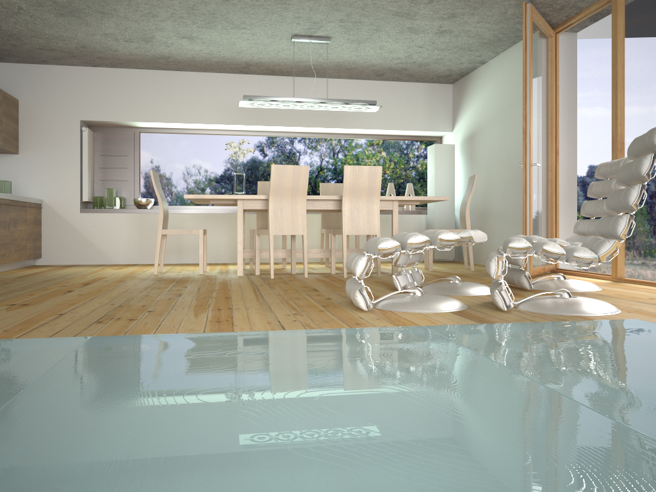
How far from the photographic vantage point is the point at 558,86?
18.8ft

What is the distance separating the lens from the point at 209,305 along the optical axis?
10.7ft

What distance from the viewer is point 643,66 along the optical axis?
4.50 metres

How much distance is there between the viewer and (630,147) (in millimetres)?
3215

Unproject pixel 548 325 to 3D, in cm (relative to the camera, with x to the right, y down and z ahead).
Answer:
(101, 44, 260)

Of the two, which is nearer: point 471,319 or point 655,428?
point 655,428

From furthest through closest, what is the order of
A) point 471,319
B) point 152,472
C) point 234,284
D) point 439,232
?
point 234,284 > point 439,232 > point 471,319 > point 152,472

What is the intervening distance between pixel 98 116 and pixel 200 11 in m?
2.53

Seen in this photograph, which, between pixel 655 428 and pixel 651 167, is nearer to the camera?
pixel 655 428

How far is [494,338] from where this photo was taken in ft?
7.54

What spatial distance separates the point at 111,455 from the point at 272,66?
6386mm

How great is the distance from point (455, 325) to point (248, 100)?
384cm

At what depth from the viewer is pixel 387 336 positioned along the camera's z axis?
7.68ft

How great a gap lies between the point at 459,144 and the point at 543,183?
2.41 m

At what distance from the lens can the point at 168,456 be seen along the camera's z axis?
111cm

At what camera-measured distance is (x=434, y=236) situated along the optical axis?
3094 millimetres

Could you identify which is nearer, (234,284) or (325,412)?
(325,412)

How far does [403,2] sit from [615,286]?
2972 millimetres

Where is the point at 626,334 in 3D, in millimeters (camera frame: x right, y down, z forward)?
(1258, 443, 2396)

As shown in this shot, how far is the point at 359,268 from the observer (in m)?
2.98

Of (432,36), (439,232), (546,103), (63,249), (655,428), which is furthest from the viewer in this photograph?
(63,249)

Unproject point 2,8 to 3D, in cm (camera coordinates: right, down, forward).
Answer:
(-295, -201, 516)

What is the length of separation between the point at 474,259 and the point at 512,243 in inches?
170
